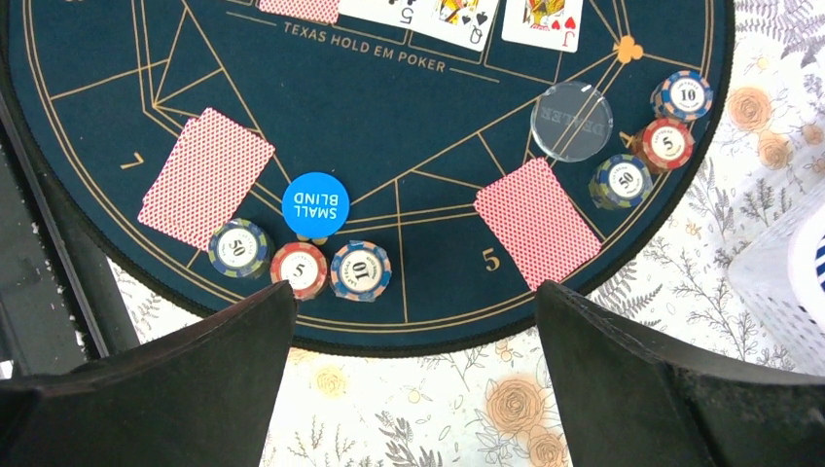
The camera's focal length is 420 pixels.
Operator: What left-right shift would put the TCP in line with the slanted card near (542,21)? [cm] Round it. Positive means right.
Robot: +10
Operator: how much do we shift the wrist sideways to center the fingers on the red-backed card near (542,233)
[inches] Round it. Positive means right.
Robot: +4
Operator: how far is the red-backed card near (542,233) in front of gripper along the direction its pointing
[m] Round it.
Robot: 0.13
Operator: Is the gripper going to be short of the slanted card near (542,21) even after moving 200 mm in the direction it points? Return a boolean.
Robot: true
